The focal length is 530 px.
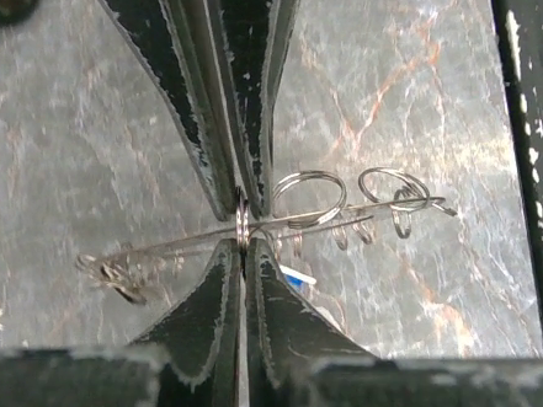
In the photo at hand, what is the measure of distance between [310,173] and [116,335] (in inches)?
6.13

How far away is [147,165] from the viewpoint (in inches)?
13.36

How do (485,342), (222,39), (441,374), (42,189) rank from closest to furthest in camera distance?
(441,374) → (222,39) → (485,342) → (42,189)

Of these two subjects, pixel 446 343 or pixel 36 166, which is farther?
pixel 36 166

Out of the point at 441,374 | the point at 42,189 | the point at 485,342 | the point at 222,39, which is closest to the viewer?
the point at 441,374

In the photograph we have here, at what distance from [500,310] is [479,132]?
10.8cm

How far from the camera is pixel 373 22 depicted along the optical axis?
34.5 cm

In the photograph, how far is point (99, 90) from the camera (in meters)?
0.35

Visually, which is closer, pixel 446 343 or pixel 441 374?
pixel 441 374

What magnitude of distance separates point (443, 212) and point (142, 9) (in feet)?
0.88

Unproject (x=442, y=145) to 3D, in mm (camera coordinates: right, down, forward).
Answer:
(106, -36, 333)

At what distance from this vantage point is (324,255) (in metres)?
0.33

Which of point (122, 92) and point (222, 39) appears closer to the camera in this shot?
point (222, 39)

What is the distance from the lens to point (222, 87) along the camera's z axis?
0.360ft

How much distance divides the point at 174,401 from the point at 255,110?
0.08m

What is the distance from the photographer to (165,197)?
336 millimetres

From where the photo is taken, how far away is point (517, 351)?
0.32 metres

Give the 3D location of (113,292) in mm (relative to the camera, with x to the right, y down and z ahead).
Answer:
(-98, 55, 330)

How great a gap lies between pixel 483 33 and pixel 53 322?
0.33 metres

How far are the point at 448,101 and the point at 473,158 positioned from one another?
0.127ft

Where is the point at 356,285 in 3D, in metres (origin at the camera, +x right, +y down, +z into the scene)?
(0.051, 0.049, 0.324)

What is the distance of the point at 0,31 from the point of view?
0.36 meters

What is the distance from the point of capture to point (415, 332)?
0.32 m
